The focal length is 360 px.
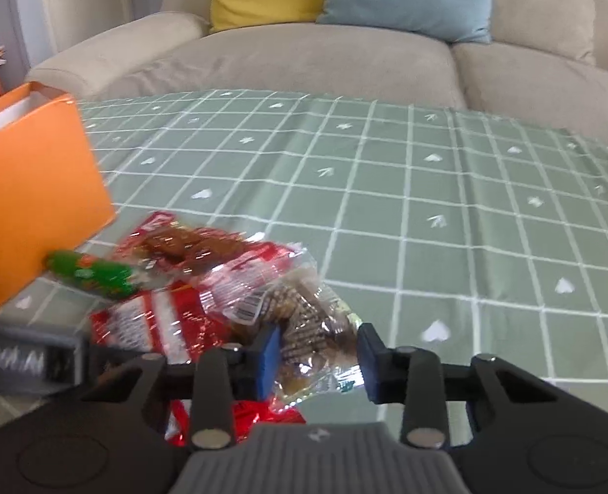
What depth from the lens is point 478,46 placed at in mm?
658

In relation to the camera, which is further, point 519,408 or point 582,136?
point 582,136

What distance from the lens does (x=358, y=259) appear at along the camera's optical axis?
23.3 cm

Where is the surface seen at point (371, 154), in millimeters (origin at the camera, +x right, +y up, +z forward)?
(63, 87, 331)

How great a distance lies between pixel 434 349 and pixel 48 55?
2510 mm

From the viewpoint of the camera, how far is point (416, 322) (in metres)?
0.194

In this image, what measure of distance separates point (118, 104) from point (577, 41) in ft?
3.606

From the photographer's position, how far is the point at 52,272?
0.788ft

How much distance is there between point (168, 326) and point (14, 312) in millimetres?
170

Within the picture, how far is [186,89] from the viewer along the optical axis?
53.7 centimetres

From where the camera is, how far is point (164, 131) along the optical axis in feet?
1.341

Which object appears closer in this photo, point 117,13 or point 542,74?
point 542,74

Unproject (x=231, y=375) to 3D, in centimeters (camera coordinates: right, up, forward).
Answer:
(-1.9, -3.4, 9.2)

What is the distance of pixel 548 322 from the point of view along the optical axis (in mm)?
183

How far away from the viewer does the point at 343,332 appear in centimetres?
12.7

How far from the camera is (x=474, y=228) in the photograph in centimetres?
24.8

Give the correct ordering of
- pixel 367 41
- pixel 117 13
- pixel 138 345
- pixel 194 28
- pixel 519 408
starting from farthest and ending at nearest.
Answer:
pixel 117 13, pixel 194 28, pixel 367 41, pixel 138 345, pixel 519 408

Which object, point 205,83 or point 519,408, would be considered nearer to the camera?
point 519,408

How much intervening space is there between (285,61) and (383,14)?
375 mm

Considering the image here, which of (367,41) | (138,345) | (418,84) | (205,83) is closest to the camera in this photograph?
(138,345)

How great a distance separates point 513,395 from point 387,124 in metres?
0.355

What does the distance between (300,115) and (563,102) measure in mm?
430

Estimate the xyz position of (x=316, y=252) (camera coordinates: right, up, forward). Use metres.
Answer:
(0.008, -0.003, 0.240)
